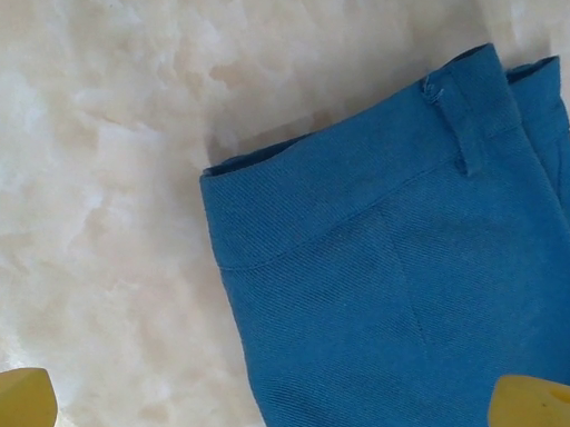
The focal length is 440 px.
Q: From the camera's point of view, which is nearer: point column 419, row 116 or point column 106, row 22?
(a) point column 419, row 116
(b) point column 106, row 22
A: b
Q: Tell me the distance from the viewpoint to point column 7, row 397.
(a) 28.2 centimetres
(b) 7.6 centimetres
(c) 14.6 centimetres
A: b
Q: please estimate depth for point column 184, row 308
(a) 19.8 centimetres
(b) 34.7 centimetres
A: a
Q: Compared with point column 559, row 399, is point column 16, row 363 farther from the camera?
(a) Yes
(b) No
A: a
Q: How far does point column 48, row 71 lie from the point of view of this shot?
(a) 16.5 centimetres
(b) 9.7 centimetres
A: a
